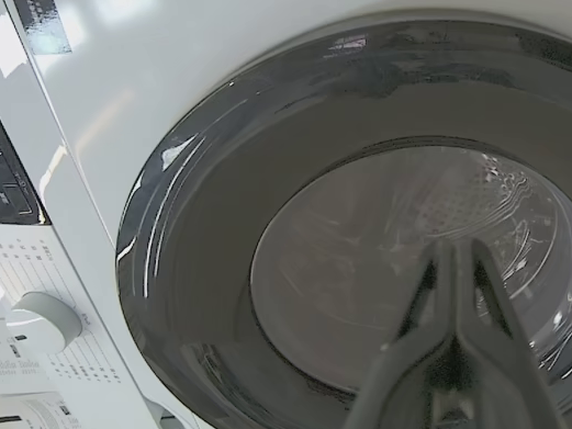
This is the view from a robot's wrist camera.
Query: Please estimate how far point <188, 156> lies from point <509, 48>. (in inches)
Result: 8.1 in.
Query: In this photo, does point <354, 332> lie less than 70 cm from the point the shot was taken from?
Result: Yes.
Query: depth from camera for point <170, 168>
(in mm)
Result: 368 mm.
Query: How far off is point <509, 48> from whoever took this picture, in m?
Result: 0.281 m.
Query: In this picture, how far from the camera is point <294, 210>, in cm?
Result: 43.4 cm.
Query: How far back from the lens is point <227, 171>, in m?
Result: 0.366 m.
